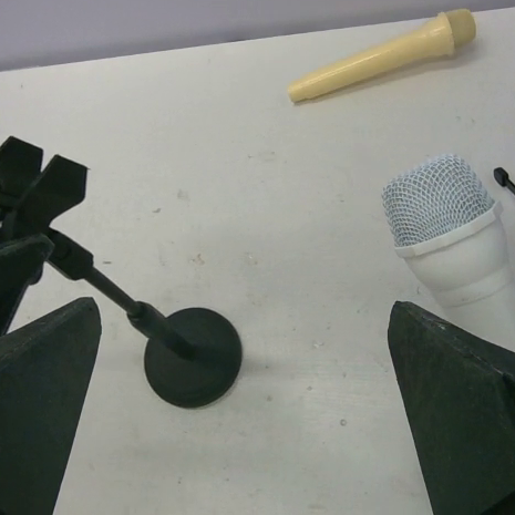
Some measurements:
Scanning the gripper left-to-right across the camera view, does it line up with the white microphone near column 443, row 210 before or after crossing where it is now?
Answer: After
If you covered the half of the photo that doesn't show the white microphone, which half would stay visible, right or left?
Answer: Right
